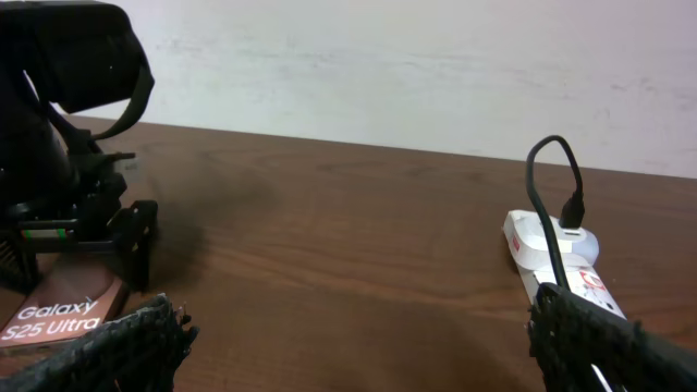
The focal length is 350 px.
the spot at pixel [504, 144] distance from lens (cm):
55.4
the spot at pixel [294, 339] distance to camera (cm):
27.7
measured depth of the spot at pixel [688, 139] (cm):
50.1
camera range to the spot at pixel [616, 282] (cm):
33.8
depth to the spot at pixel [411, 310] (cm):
30.4
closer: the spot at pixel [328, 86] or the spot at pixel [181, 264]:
spot at pixel [181, 264]
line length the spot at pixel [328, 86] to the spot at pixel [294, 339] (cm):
40.0
